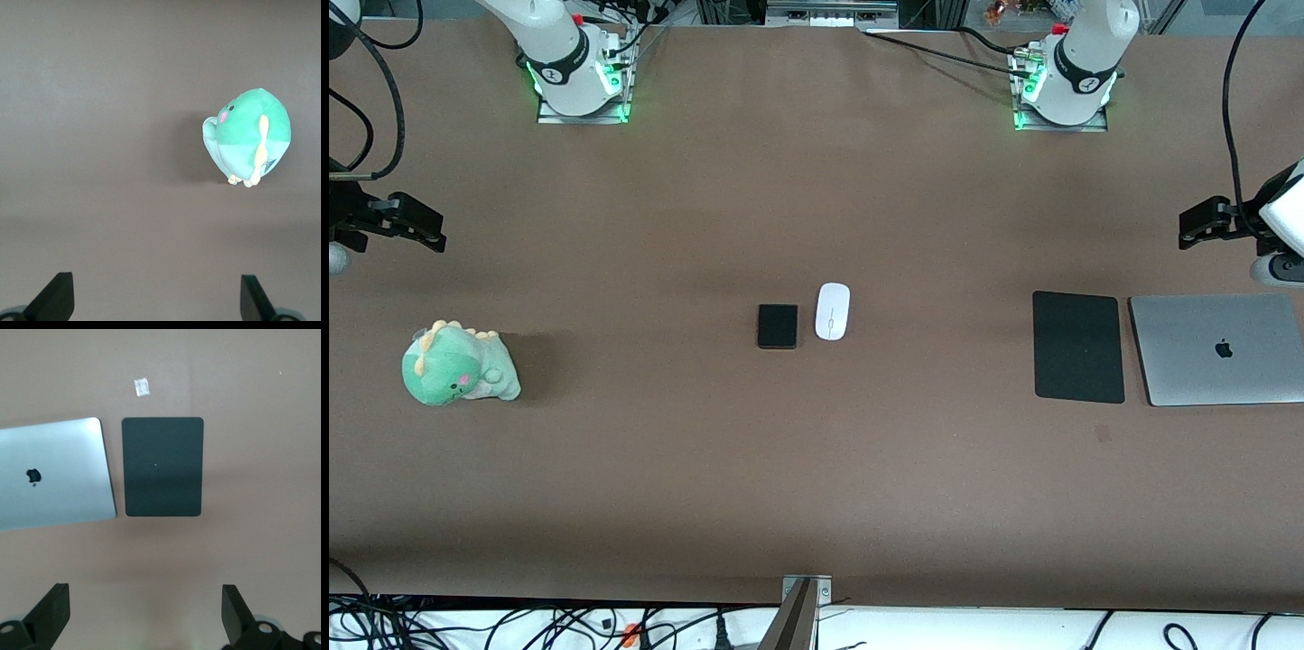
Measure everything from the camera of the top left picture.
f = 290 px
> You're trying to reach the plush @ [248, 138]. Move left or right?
right
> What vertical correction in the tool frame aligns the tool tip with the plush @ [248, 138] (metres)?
up: 0.086 meters
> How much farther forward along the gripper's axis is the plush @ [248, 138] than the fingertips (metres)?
0.221 meters
